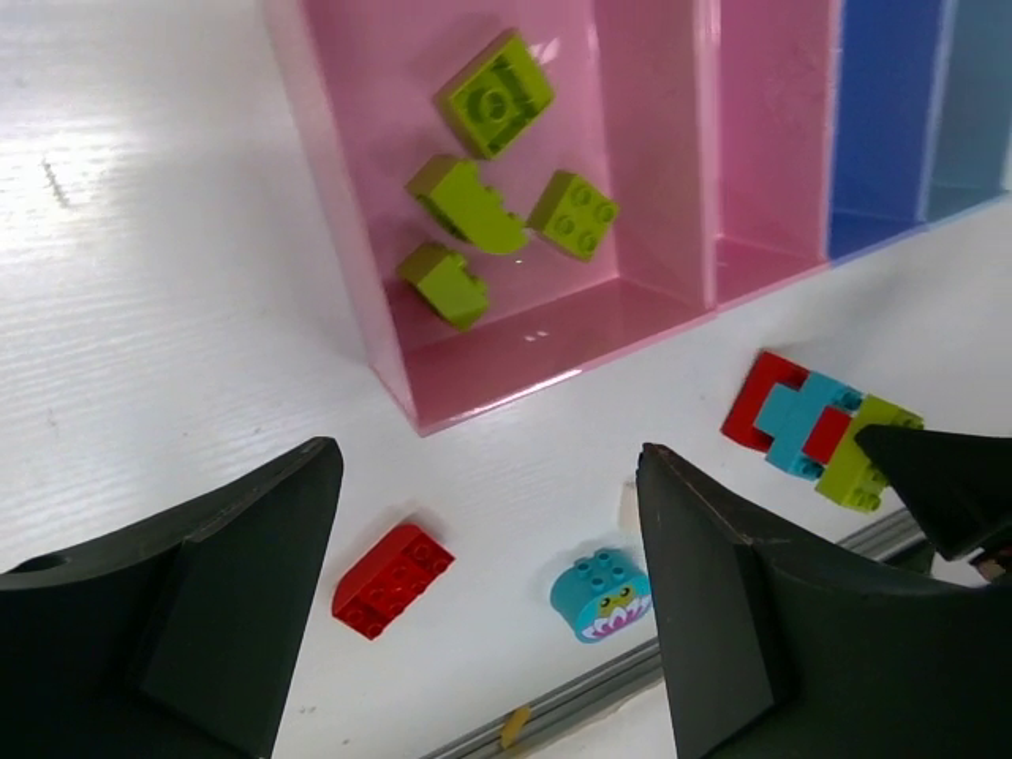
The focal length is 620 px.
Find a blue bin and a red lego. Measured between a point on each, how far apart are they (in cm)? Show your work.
Blue bin: pixel (891, 62), depth: about 31.8 cm
Red lego: pixel (396, 573), depth: about 32.5 cm
Difference across the image: about 36.9 cm
Depth difference = 32.5 - 31.8 = 0.7 cm
Straight-line distance = sqrt(difference across the image^2 + depth difference^2) = sqrt(36.9^2 + 0.7^2) = 36.9 cm
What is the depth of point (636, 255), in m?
0.32
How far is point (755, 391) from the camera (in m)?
0.41
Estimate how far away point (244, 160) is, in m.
0.25
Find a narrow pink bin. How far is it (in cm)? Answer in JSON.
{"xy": [367, 64], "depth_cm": 25.1}
